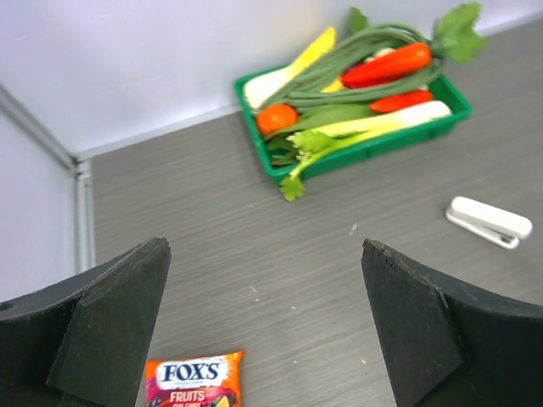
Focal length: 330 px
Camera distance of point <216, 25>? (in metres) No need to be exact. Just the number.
0.57

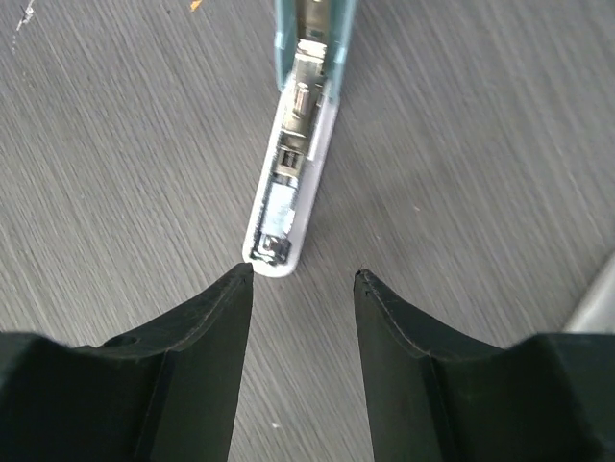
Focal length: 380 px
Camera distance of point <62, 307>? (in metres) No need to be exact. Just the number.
0.22

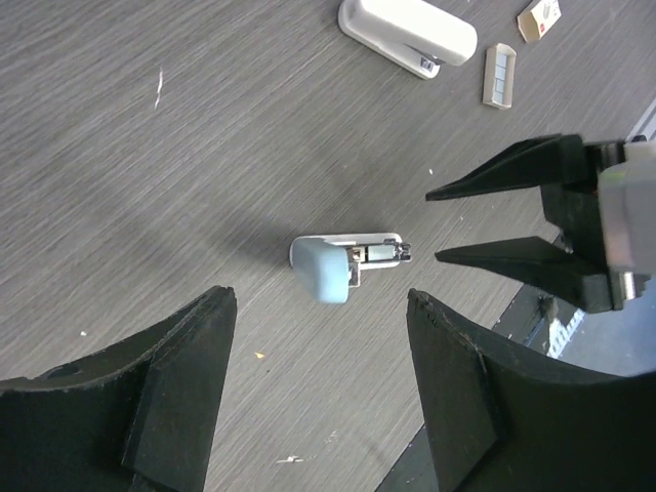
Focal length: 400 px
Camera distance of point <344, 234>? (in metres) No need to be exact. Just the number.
0.33

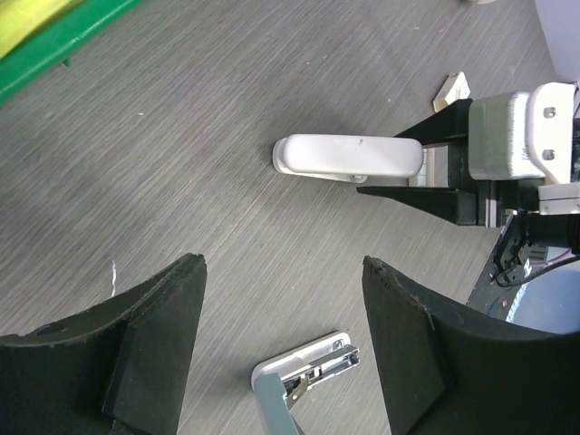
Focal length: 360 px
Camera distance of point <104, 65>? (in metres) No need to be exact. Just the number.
0.22

